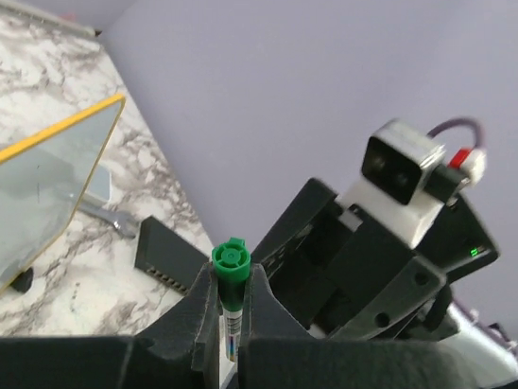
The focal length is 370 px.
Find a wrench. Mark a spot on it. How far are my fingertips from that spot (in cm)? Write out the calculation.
Where the fingertips would meet: pixel (235, 272), depth ≈ 14.9 cm
Wrench: pixel (124, 222), depth ≈ 60.5 cm
Forward = object depth − fingertip depth = 60.5 − 14.9 = 45.6 cm
Right of the fingertips ≈ -20.3 cm
Down from the fingertips ≈ -2.3 cm
Distance = √(forward² + right² + down²) = √(45.6² + (-20.3)² + (-2.3)²) = 50.0 cm
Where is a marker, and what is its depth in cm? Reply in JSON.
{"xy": [232, 258], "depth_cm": 11.8}
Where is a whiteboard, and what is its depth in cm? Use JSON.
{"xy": [13, 202], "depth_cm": 27.4}
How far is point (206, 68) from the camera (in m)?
0.778
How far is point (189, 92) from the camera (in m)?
0.804
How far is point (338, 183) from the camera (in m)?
0.747
